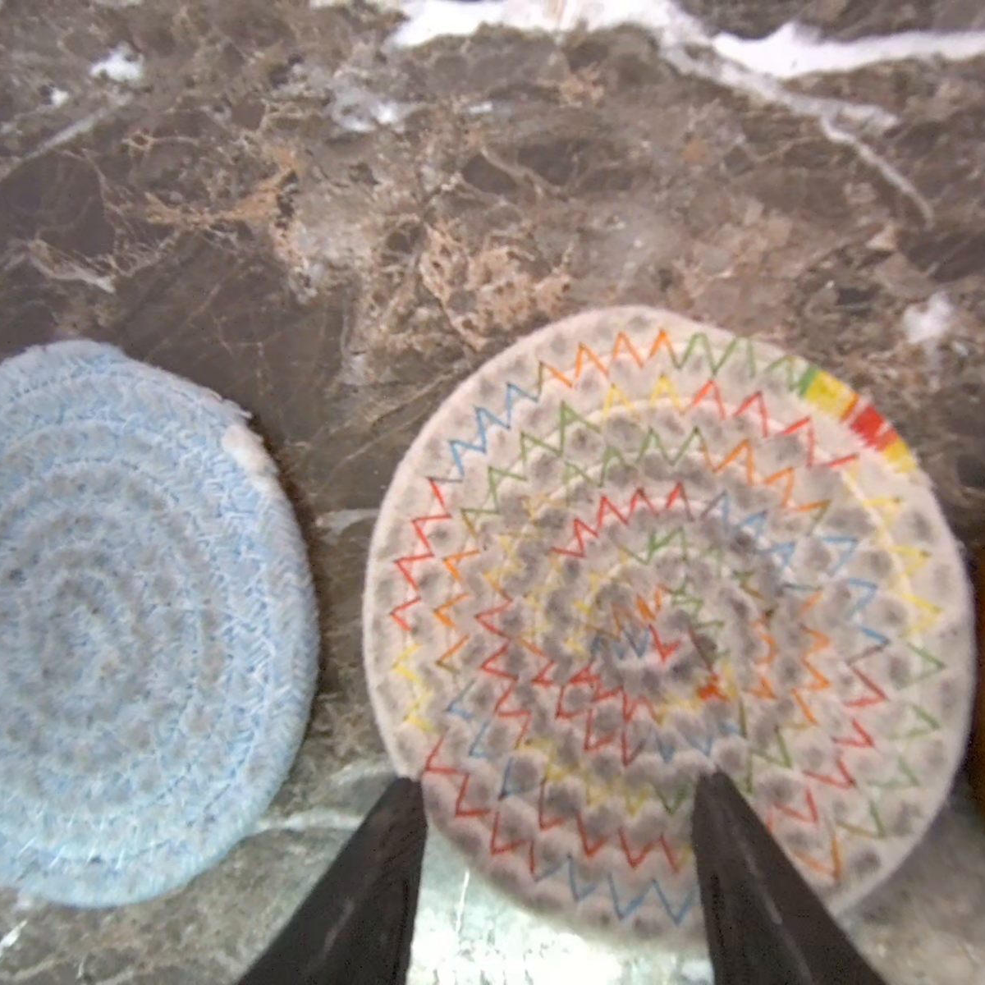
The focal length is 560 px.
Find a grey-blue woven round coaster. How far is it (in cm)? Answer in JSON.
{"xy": [93, 644], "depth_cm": 11.4}
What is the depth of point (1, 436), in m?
0.12
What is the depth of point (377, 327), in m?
0.11
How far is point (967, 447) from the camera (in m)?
0.10
